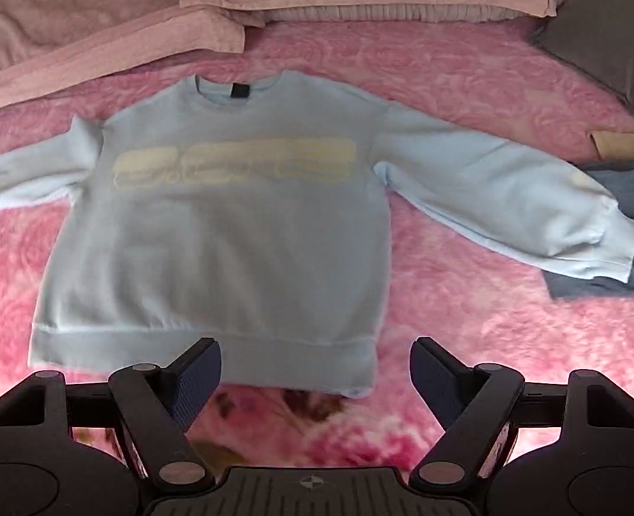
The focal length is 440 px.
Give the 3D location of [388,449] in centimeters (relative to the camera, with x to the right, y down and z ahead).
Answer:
(7.1, 19.2, 40.7)

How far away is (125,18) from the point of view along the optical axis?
2.411ft

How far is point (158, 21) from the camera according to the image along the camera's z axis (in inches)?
29.02

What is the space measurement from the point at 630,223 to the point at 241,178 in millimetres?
547

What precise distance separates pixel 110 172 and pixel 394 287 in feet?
1.593

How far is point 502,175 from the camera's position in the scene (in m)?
0.566

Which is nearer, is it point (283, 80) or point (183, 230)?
point (183, 230)

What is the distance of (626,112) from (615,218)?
1.211 feet

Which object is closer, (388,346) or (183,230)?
(388,346)

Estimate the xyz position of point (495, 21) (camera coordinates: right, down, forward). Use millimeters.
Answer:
(417, -541, 849)

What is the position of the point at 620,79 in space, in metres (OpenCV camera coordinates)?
(0.578, -0.330, 0.637)

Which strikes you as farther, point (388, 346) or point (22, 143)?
point (22, 143)

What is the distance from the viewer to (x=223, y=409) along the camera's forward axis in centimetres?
44.0

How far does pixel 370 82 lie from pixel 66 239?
0.574 m

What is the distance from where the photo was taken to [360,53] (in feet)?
2.607

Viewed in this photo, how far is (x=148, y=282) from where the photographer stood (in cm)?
52.8

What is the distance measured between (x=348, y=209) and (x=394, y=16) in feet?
1.799

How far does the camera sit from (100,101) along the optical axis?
0.781 m

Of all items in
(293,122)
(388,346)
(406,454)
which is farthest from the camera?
(293,122)

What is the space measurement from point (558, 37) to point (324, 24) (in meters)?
0.511

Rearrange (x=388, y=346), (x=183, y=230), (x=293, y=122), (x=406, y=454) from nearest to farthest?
(x=406, y=454) → (x=388, y=346) → (x=183, y=230) → (x=293, y=122)

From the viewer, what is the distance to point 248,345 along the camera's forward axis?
47.5 cm

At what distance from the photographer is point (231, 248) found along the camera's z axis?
1.814ft
